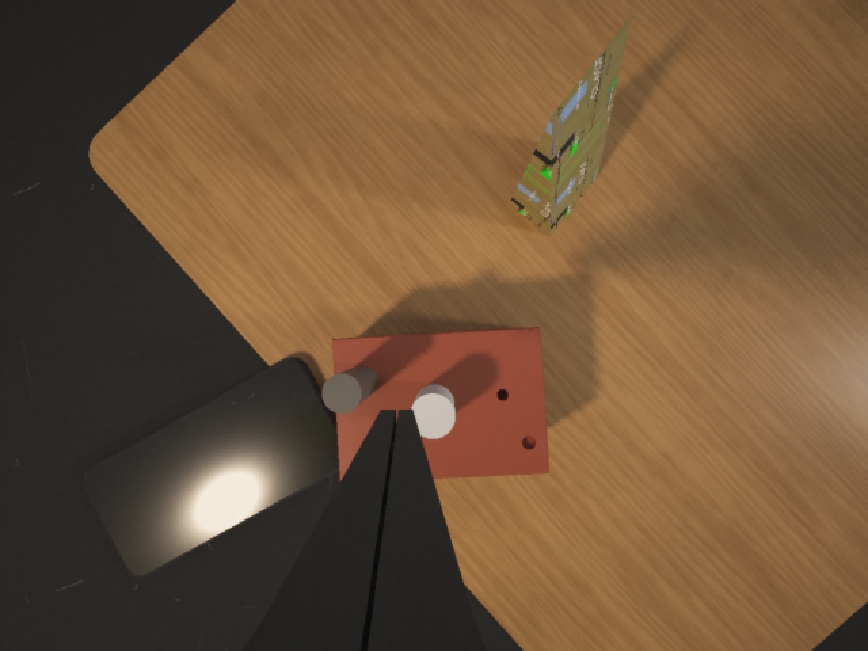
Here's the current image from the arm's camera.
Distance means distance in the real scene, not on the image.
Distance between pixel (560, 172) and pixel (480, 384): 0.108 m
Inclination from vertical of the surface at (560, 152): 18°
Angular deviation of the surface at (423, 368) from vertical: 90°
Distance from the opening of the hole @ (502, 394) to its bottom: 0.010 m
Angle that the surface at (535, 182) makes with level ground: 90°
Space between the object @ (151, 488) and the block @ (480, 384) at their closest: 0.007 m
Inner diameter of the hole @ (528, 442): 0.007 m
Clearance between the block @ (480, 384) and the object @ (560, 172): 0.060 m
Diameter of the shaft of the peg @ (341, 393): 0.016 m
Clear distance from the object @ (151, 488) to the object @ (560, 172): 0.161 m
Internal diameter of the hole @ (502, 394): 0.006 m
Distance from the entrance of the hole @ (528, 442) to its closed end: 0.003 m
